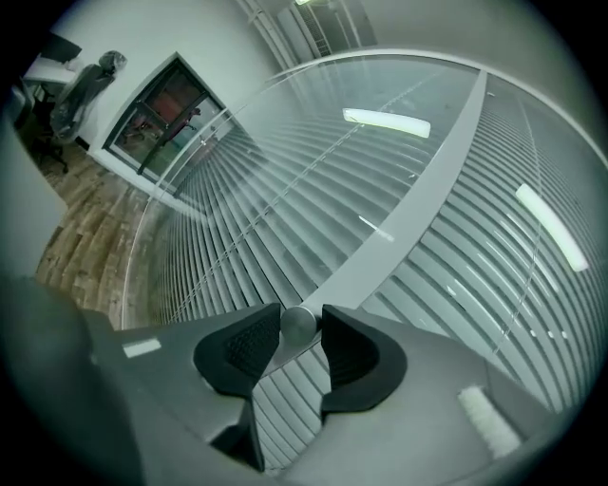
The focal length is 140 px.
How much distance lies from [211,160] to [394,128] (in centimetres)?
64.4

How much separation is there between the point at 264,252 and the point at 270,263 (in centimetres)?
1.9

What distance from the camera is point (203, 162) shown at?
54.9cm

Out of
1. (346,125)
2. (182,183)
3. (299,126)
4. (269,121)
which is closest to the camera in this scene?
(346,125)

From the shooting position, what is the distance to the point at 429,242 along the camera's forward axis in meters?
0.11

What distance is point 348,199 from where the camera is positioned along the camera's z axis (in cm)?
16.8

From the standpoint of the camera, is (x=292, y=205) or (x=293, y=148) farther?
(x=293, y=148)

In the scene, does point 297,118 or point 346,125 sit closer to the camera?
point 346,125

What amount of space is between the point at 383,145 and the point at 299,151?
14.8 cm

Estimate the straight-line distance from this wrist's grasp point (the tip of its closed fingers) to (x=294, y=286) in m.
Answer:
0.05

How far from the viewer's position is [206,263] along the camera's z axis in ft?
0.79

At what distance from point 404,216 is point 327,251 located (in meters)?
0.08

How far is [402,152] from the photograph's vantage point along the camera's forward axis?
0.16m

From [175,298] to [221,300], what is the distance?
0.620 ft

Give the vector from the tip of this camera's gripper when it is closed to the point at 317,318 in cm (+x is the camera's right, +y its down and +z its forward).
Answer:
(1.8, 1.0, 0.1)

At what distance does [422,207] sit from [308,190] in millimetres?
144

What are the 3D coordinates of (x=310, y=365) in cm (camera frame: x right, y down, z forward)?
(0.5, 12.3, 11.4)

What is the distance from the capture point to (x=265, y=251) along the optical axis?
0.19 metres

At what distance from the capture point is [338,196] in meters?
0.17

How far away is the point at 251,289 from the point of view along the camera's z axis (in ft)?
0.58

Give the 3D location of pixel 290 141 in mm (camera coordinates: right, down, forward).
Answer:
(-31, -215, 277)

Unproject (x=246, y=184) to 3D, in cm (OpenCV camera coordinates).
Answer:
(-12.2, -11.7, 27.8)

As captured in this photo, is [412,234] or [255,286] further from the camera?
[255,286]

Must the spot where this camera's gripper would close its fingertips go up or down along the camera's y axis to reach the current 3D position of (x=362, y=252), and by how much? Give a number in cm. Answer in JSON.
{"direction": "up", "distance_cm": 4.3}

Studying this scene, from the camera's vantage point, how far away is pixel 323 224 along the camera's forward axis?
0.558 feet

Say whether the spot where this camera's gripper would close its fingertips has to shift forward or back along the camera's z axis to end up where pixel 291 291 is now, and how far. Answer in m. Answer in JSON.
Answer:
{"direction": "forward", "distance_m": 0.049}

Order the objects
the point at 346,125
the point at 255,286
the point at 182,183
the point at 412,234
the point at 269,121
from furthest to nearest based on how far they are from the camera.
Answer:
the point at 182,183 > the point at 269,121 > the point at 346,125 > the point at 255,286 > the point at 412,234
